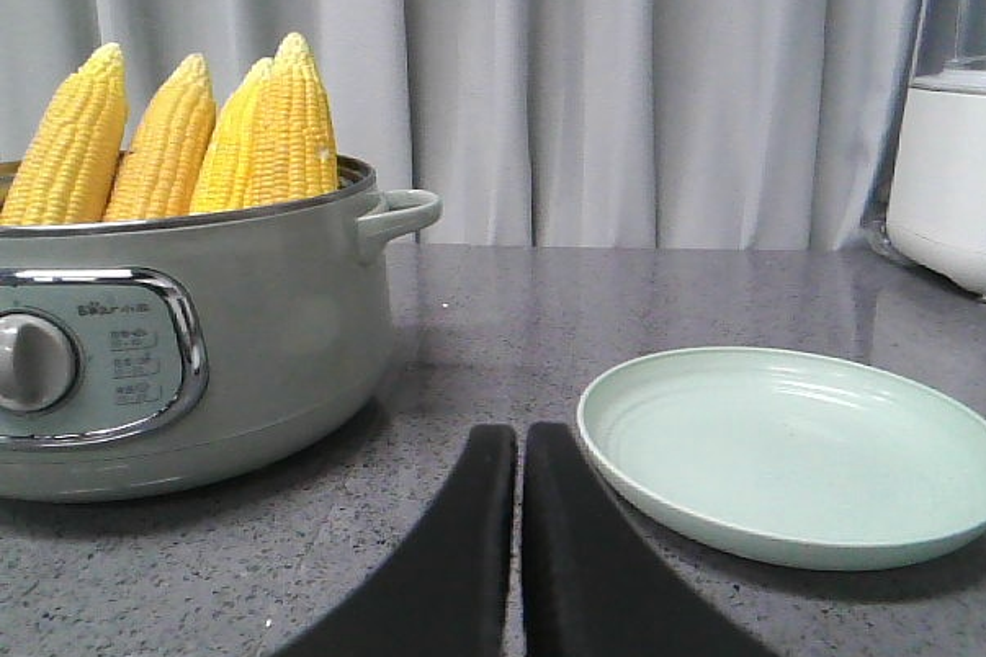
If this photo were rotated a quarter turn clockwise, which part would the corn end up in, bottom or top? top
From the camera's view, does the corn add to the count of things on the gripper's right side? no
